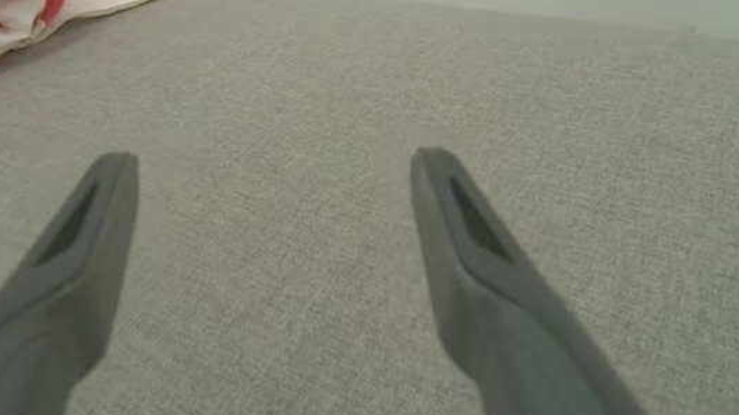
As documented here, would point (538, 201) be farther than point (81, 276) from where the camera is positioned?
Yes

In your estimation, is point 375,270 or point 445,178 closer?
point 445,178

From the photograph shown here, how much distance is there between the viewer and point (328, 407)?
0.173m

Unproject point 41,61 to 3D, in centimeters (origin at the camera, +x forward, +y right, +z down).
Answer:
(34.5, -17.7, -7.7)

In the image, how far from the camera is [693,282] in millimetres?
196

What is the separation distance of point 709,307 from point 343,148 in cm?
12.4

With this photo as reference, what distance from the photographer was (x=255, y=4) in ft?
1.302

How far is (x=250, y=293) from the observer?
20.1 cm

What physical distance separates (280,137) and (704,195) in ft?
0.473

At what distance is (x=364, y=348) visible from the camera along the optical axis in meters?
0.185

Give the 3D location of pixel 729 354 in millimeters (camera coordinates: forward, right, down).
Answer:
(179, 85, 34)

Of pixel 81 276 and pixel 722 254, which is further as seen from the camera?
pixel 722 254

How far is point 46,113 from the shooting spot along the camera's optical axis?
0.295 meters

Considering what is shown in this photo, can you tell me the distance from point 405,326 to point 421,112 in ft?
0.348

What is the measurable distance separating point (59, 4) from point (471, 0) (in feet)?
1.186

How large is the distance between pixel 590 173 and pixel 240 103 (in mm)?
140

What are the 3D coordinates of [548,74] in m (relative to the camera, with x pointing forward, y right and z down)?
(0.293, 0.075, -0.056)

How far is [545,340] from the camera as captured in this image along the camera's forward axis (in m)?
0.078

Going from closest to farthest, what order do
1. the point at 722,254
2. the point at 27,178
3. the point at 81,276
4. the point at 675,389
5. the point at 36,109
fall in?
1. the point at 81,276
2. the point at 675,389
3. the point at 722,254
4. the point at 27,178
5. the point at 36,109

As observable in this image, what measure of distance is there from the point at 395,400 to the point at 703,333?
78mm

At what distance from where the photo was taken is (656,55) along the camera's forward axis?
0.308 m

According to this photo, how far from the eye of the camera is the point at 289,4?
395 millimetres

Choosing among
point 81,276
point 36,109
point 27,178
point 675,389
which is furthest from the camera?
point 36,109
